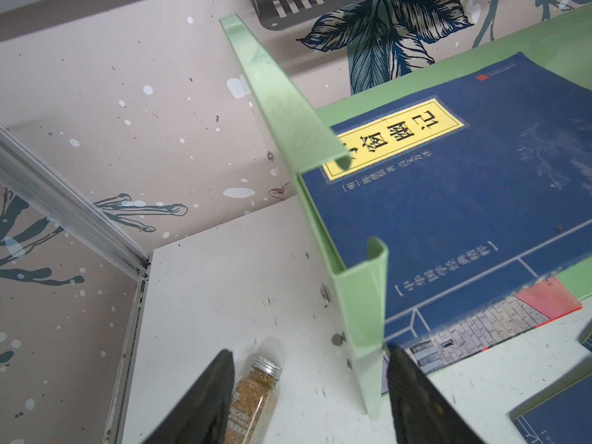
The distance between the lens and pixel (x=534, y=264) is 3.9 in.
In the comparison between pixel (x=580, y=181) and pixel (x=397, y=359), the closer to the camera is pixel (x=397, y=359).
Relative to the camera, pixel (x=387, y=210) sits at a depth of 5.1 in.
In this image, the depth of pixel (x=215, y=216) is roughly 23.1 in.
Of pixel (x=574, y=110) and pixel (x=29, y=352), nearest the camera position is pixel (x=574, y=110).
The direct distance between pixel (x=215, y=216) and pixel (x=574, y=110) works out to 22.4 in.
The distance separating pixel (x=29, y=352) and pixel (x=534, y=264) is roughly 21.6 in.
